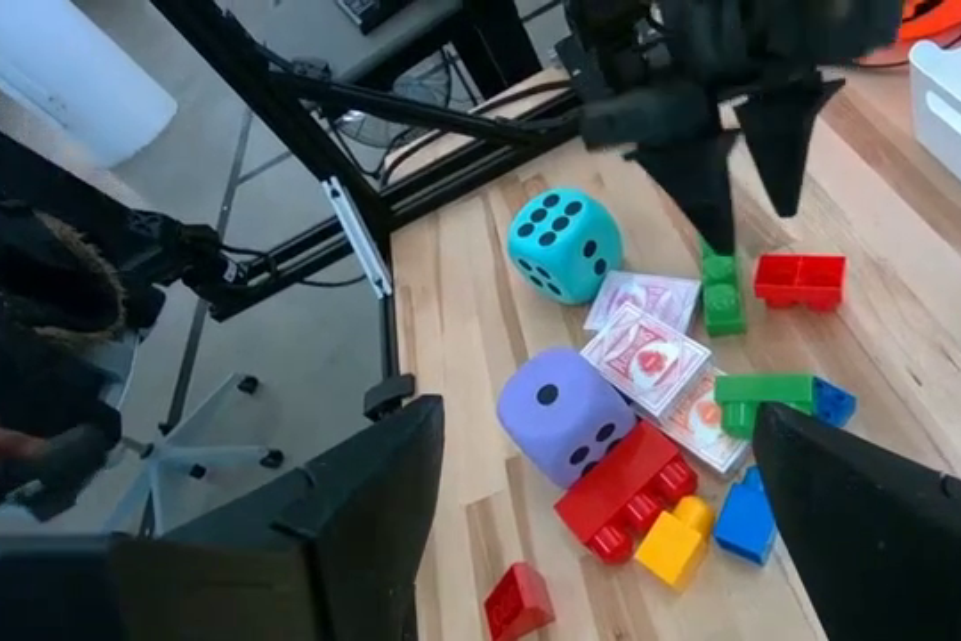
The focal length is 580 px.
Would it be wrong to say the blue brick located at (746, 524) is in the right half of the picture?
no
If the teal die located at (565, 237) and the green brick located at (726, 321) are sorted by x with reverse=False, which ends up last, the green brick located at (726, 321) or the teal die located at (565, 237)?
the green brick
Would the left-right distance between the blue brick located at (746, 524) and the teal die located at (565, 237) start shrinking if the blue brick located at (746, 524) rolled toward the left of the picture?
yes
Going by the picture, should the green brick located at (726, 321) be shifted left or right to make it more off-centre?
right
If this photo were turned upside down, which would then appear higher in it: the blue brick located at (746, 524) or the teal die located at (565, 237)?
the blue brick
